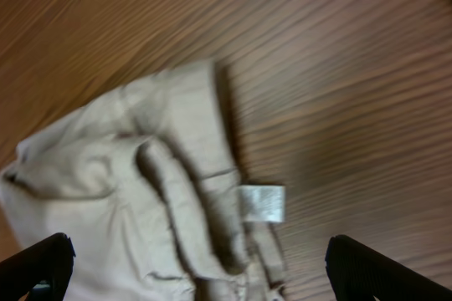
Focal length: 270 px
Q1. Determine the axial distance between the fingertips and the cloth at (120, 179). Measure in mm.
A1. 129 mm

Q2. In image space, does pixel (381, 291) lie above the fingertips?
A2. No

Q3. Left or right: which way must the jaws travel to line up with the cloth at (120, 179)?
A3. Left

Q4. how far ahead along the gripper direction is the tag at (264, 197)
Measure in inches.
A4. 6.1 in

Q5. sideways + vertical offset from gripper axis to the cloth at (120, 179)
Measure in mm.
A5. Left: 68 mm; down: 49 mm

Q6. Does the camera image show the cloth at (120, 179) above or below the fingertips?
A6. Above

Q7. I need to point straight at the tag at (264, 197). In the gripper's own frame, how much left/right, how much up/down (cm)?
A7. Right: 6.3 cm; down: 8.5 cm

